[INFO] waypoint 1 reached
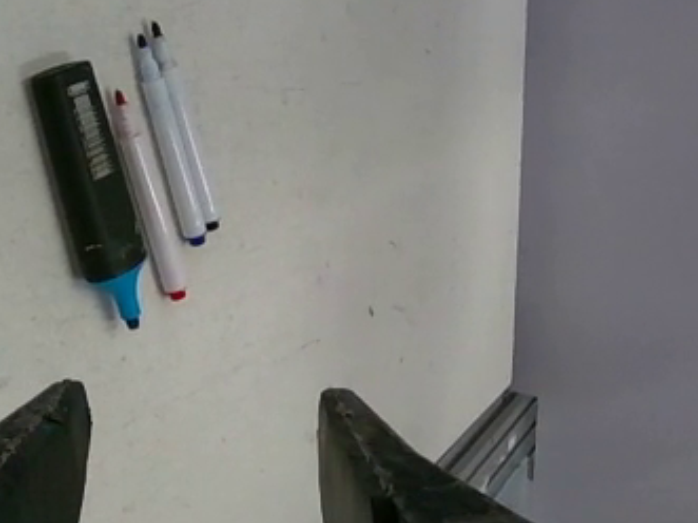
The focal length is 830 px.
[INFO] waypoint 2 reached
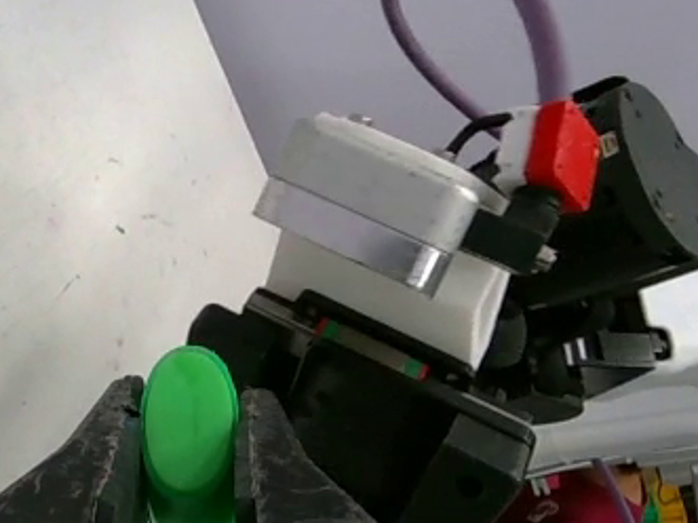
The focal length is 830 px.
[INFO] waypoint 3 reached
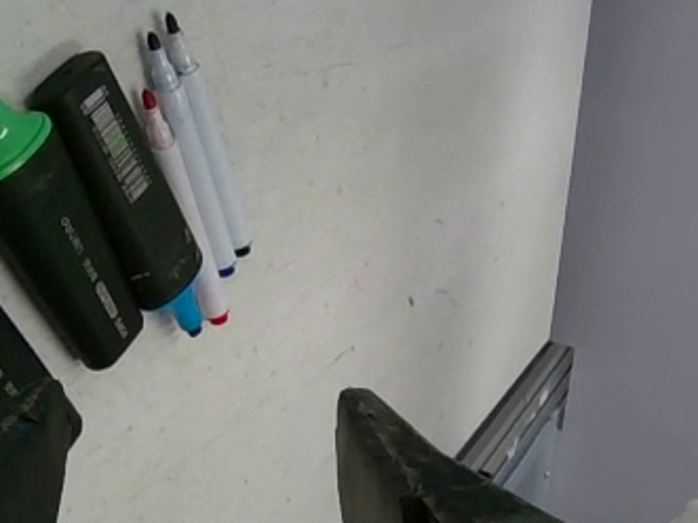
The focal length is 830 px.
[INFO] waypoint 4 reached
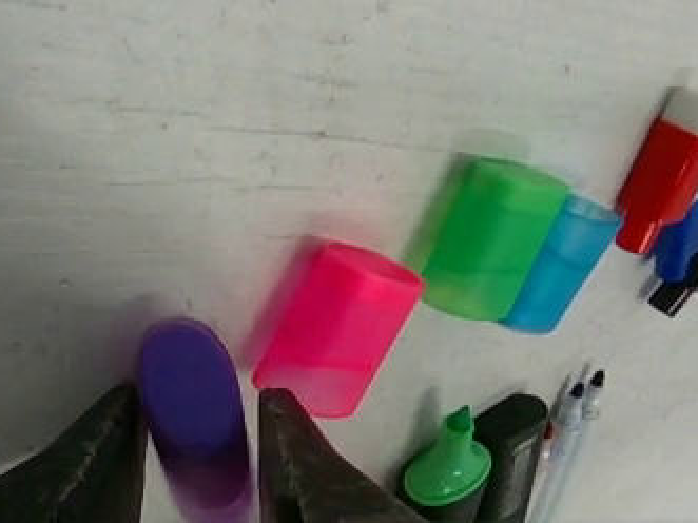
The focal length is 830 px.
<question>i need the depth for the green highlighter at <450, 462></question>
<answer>about 21.8 cm</answer>
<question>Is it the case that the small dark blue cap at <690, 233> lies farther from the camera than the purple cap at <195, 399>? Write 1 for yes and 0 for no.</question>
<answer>1</answer>
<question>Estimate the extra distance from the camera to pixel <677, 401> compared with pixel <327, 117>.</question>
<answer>about 20.9 cm</answer>
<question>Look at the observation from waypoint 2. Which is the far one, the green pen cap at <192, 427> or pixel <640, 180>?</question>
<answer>pixel <640, 180></answer>
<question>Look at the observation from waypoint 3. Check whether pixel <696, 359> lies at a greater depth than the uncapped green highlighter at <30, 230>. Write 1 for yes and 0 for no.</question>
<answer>1</answer>
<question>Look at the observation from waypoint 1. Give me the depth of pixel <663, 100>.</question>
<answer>about 70.4 cm</answer>
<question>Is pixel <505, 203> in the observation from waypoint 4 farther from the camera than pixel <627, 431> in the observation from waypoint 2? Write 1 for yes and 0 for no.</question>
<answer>0</answer>
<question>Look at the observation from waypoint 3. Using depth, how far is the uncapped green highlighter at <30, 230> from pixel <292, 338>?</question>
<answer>about 16.7 cm</answer>
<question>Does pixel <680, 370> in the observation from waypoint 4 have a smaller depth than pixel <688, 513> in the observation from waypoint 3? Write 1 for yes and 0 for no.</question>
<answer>1</answer>
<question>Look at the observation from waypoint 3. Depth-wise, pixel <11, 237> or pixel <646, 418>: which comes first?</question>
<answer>pixel <11, 237></answer>
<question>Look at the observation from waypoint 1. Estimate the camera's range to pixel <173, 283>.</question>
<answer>about 32.9 cm</answer>
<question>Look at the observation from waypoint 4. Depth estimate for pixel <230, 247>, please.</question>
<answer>about 14.3 cm</answer>
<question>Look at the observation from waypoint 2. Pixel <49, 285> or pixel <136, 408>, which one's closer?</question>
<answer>pixel <136, 408></answer>
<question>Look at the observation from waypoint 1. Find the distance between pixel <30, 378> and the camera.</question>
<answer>about 27.5 cm</answer>
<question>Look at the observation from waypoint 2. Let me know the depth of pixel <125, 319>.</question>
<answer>about 47.9 cm</answer>
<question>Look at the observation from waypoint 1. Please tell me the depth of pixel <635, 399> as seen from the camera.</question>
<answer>about 78.6 cm</answer>
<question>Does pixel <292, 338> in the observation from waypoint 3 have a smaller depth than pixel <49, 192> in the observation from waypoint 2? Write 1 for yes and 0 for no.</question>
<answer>1</answer>
